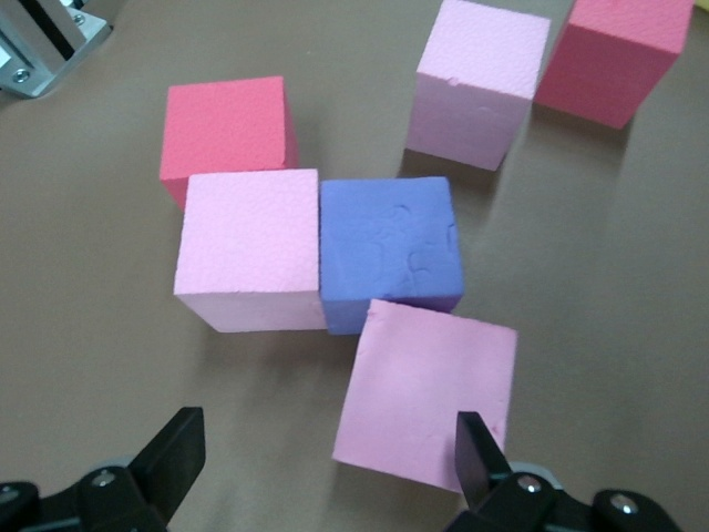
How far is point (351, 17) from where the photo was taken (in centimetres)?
32.4

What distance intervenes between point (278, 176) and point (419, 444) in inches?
5.13

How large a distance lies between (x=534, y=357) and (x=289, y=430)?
13.3 cm

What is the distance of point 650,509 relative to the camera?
95 mm

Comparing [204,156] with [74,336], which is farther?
[74,336]

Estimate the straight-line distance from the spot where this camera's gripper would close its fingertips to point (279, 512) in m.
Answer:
0.07

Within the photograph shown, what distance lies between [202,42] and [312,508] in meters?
0.32

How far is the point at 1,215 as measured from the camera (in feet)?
0.87

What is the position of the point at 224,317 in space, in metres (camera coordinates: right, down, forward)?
(-0.066, 0.023, 0.212)

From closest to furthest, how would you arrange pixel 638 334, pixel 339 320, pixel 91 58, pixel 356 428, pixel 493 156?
1. pixel 356 428
2. pixel 339 320
3. pixel 638 334
4. pixel 493 156
5. pixel 91 58

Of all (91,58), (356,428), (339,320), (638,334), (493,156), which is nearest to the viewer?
(356,428)

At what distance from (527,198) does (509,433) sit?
0.14 metres

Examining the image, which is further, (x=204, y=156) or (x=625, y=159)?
(x=625, y=159)

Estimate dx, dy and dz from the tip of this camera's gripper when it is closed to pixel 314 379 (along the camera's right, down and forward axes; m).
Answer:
(-0.013, -0.006, 0.060)

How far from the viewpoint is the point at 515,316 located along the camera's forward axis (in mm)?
234

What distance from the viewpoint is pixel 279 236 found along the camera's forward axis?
7.43 inches

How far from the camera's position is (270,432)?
0.21 m

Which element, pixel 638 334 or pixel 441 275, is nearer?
pixel 441 275

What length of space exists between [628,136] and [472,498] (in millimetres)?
258

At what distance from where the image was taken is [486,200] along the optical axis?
0.26 meters

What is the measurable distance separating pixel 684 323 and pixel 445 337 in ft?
0.50

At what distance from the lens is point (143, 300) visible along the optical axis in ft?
0.80

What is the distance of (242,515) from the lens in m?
0.20

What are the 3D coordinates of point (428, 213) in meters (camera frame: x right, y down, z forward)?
(0.032, -0.026, 0.194)

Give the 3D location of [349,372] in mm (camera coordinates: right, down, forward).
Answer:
(-4, 53, 226)

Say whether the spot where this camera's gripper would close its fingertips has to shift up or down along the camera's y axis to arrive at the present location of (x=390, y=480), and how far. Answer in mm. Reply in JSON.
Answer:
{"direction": "down", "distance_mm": 39}

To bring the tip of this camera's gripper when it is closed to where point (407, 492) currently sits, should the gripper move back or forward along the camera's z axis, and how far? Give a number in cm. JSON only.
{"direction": "forward", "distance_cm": 3.9}
